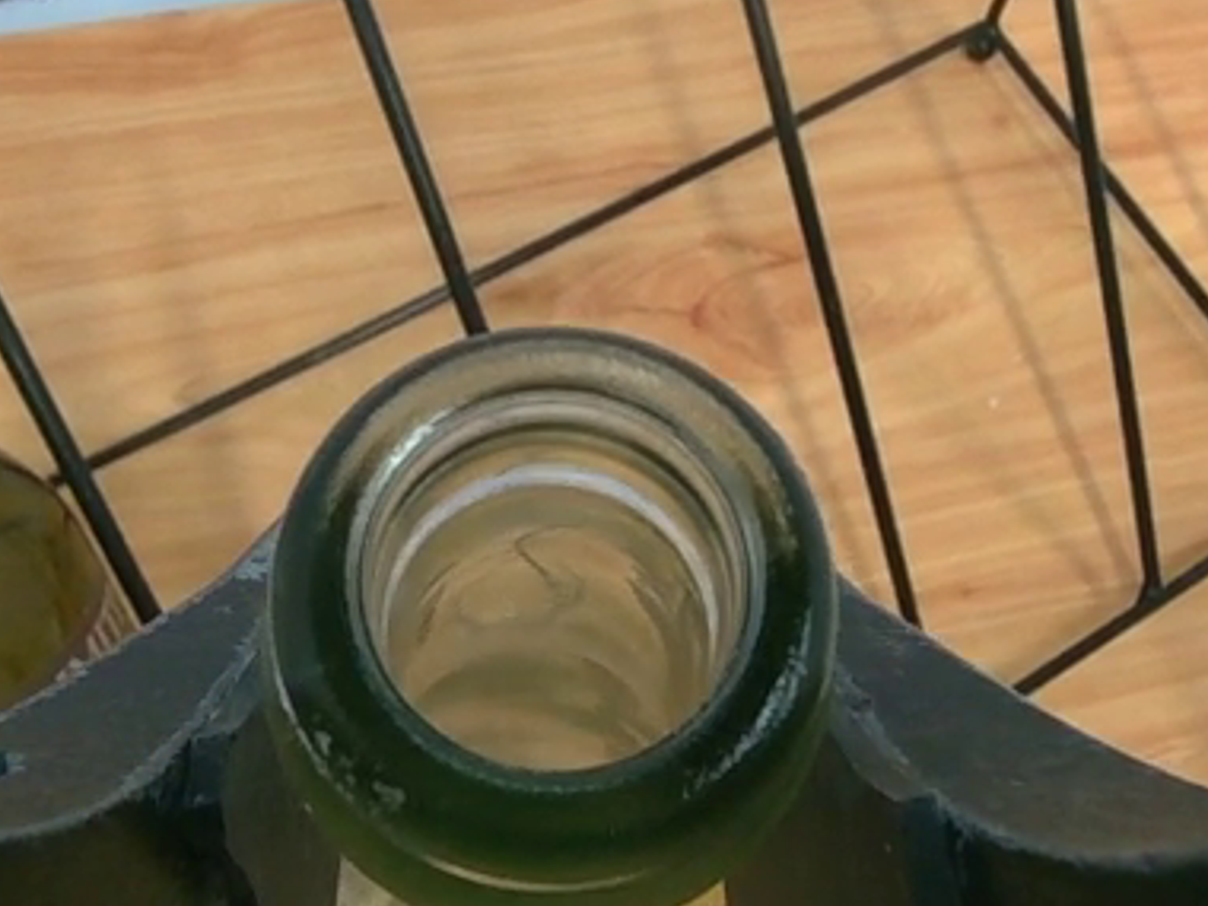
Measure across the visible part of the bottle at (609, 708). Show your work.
Real span ≈ 3.7 cm
Edge pixels: (265, 708), (828, 708)
Apparent span = 828 - 265 = 563 px
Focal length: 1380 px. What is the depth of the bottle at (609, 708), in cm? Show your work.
Depth = focal length * real span / apparent span = 1380 * 3.7 / 563 = 9.1 cm
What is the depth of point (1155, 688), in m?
0.415
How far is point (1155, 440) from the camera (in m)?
0.451
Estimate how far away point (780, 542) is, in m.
0.097
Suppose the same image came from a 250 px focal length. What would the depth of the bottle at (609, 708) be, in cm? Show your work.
Depth = focal length * real span / apparent span = 250 * 3.7 / 563 = 1.6 cm
